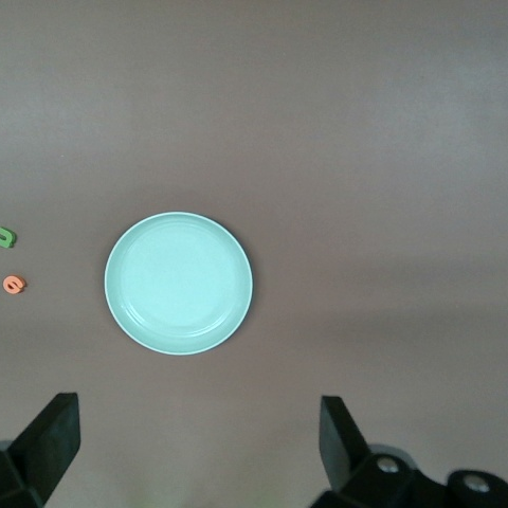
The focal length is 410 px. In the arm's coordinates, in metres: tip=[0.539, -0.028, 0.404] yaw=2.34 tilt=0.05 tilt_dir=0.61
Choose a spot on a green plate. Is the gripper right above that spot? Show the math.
Green plate: at (178, 283)
Spot straight below the gripper: (221, 250)
Offset right in the image ≈ -0.061 m
Offset up in the image ≈ -0.047 m
Image right, in the arm's axes = (cos(yaw), sin(yaw)) = (cos(2.34), sin(2.34)) = (-0.696, 0.718)
Image up, in the arm's axes = (-sin(yaw), cos(yaw)) = (-0.718, -0.696)
Move = offset right × image right + offset up × image up = -0.061 × (-0.696, 0.718) + (-0.047) × (-0.718, -0.696) = (0.076, -0.011) m
Goal = tip + move = (0.539, -0.028) + (0.076, -0.011) = (0.615, -0.039) m
Distance to move = √(0.076² + (-0.011)²) = 0.077 m
Lined up (within 0.02 m)? 0.077 ≥ 0.02, so no
